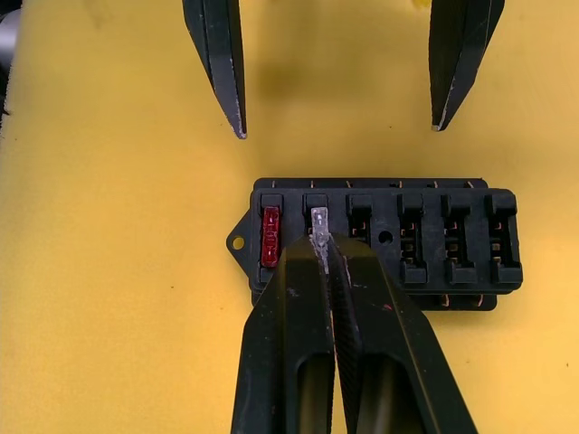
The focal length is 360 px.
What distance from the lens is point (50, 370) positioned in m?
0.144

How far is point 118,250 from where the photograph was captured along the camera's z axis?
0.496 ft

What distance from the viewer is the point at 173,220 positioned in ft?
0.500

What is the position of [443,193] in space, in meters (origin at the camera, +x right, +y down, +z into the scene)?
(0.056, -0.008, 0.128)

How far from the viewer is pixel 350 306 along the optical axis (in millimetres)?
66

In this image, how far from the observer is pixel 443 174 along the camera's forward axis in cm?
15.5

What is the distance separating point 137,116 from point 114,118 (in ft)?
0.036

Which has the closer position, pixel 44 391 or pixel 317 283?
pixel 317 283

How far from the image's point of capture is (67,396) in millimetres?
142

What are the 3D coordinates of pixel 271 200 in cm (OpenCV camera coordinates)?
(-0.6, -0.6, 12.8)

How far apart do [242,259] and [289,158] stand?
0.049m

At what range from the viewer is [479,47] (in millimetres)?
113

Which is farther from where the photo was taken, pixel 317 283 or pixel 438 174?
pixel 438 174

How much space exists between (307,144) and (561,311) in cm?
12.8

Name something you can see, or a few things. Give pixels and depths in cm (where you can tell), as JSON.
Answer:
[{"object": "clear fuse", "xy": [318, 221]}, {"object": "red fuse", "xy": [270, 237], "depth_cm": 12.5}]

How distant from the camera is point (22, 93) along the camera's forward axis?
0.542ft

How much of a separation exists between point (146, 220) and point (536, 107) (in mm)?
182

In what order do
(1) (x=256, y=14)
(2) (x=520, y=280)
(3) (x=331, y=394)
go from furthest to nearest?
1. (1) (x=256, y=14)
2. (2) (x=520, y=280)
3. (3) (x=331, y=394)
